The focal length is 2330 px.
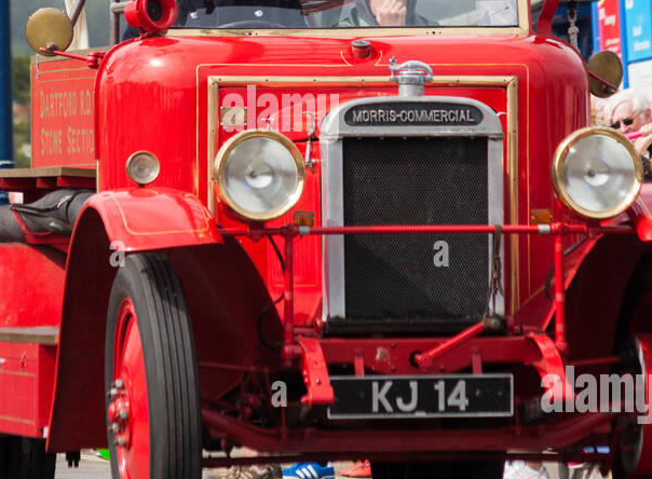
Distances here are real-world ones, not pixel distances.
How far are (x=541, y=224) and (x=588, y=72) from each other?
1452 mm

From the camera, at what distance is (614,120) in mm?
14568

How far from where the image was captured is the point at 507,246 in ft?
28.0

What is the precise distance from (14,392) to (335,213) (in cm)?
166

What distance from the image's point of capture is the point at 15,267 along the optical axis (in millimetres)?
9774

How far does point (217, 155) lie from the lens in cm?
808

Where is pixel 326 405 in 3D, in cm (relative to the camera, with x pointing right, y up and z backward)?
(0, -57, -800)

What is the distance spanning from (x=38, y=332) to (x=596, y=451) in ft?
7.13

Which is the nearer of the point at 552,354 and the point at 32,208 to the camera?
the point at 552,354

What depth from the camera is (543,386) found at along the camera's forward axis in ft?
27.1

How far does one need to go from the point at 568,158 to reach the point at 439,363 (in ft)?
2.80

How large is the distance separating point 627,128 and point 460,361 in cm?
669

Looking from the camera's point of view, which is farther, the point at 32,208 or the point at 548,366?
the point at 32,208

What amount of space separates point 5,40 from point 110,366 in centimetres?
1314

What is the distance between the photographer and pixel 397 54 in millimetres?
8802

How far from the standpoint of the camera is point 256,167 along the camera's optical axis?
8.04 metres

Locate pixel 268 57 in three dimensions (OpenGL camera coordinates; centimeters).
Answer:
(-22, 68, -870)

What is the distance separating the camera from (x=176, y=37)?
895 centimetres

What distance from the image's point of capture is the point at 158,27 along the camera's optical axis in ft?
29.2

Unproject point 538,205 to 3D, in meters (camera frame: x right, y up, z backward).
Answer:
(0.78, 0.13, -8.62)
